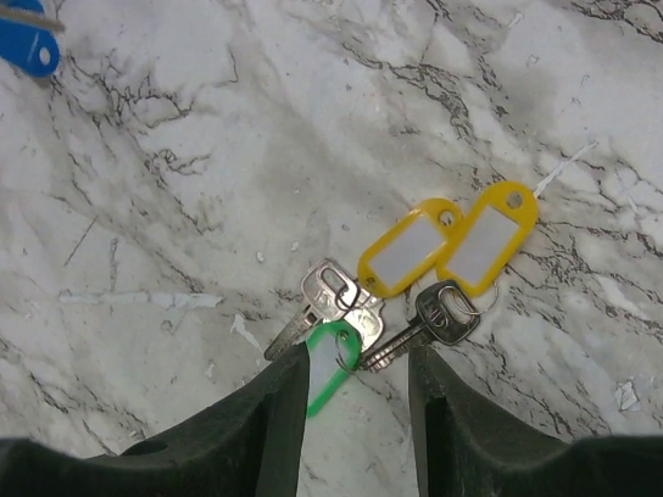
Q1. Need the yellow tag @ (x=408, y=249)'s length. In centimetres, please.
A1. 5 centimetres

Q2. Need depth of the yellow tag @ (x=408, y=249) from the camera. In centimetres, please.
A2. 19 centimetres

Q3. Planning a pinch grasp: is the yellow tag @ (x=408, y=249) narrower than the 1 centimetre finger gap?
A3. no

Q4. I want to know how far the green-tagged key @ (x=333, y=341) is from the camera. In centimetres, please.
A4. 20 centimetres

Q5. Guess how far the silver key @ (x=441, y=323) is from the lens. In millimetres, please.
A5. 189 millimetres

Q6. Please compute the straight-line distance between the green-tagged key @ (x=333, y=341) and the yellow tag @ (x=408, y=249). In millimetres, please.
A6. 49 millimetres

